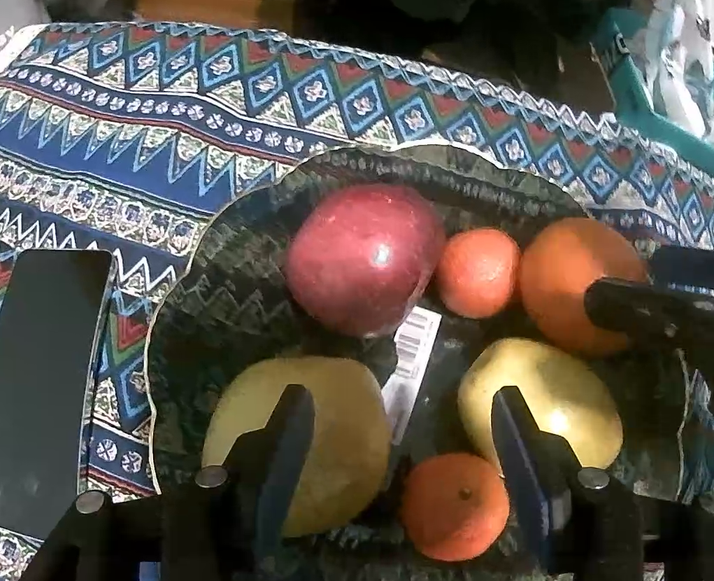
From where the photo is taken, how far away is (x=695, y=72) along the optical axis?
0.372 meters

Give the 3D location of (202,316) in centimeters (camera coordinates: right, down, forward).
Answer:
(-8.0, 1.4, 21.2)

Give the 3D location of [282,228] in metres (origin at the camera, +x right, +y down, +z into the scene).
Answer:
(-0.038, -0.031, 0.215)

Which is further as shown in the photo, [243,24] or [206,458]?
[243,24]

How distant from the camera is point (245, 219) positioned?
0.192 meters

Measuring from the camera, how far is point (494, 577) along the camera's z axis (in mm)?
164

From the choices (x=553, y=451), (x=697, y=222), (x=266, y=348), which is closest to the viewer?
(x=553, y=451)

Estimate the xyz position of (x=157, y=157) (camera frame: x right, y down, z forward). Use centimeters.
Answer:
(-12.7, -8.2, 24.0)

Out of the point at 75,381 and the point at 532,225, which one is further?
the point at 532,225

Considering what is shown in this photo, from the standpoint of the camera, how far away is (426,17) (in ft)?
1.339

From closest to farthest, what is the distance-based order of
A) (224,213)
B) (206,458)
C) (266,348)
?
1. (206,458)
2. (224,213)
3. (266,348)

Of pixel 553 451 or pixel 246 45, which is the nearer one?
pixel 553 451

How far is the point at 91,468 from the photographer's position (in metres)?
0.168

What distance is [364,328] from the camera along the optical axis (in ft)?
0.609

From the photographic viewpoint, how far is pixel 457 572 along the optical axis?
0.543 feet

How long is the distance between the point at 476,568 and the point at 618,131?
0.326 m

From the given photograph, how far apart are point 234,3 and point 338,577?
0.751 m

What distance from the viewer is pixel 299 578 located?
155 millimetres

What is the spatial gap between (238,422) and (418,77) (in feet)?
0.842

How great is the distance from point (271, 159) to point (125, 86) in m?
0.133

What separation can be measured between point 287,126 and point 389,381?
0.563ft

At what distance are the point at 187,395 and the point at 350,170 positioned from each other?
13.6cm

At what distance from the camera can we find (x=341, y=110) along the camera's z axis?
0.266 meters
